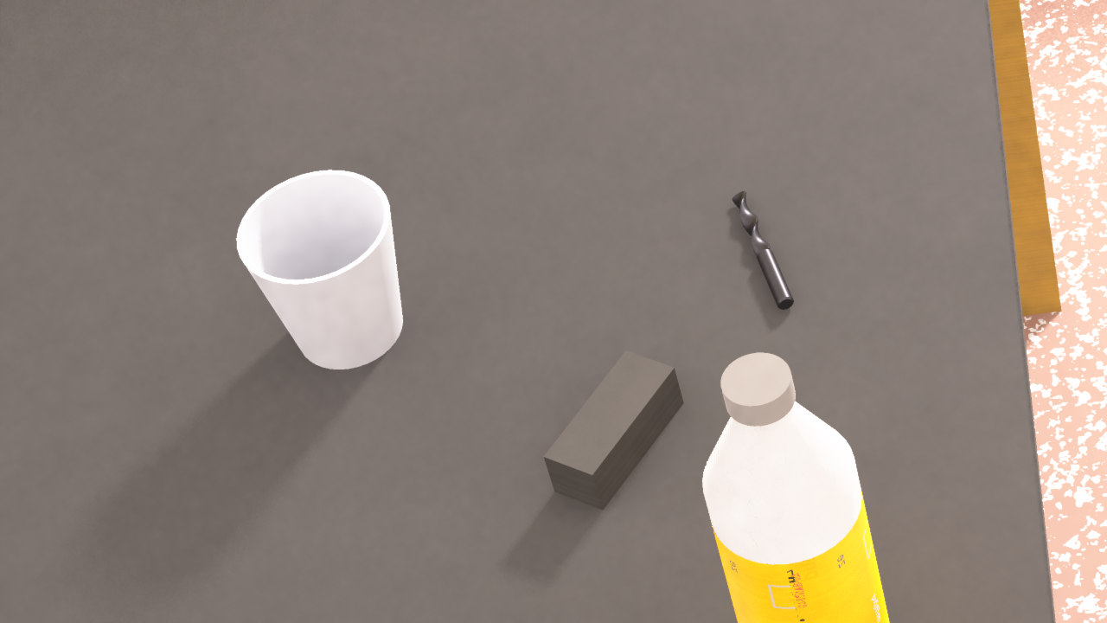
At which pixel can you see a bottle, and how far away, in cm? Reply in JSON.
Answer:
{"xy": [788, 507], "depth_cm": 141.1}

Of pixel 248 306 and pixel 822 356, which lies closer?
pixel 822 356

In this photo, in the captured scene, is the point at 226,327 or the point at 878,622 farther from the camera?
the point at 226,327

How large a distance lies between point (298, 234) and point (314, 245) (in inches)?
0.48

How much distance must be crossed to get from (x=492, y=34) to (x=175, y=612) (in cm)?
42.5

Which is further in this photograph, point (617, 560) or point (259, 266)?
point (259, 266)

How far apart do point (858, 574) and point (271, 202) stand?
0.43m

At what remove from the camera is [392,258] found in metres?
1.71

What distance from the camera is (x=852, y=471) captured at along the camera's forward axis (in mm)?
1428

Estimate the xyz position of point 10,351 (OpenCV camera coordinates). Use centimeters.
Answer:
(-29.4, 2.2, 179.8)

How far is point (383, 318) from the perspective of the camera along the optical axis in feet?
5.64

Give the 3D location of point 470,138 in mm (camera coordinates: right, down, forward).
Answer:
(-46, -96, 1840)

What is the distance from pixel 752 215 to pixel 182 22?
40.7 centimetres

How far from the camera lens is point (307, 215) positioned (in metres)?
1.74

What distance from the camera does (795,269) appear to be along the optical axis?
1.72 m

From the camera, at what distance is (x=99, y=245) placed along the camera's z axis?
184.2 cm

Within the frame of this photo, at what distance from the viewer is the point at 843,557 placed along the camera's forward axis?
1440 millimetres

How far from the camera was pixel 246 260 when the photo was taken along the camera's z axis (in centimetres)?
169.4
